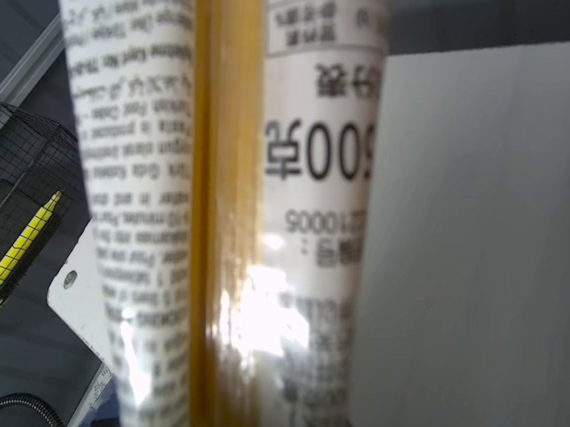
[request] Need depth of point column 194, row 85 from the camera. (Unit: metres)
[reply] Approximately 0.057 m.
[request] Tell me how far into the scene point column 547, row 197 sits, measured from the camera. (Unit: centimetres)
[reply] Approximately 13.4 cm.
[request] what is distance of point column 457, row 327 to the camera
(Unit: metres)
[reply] Approximately 0.129 m.
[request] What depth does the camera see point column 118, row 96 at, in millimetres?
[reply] Approximately 52 mm.
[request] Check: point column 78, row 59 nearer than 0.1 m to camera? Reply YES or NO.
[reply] YES.
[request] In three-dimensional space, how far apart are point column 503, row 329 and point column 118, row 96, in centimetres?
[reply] Approximately 12.7 cm.
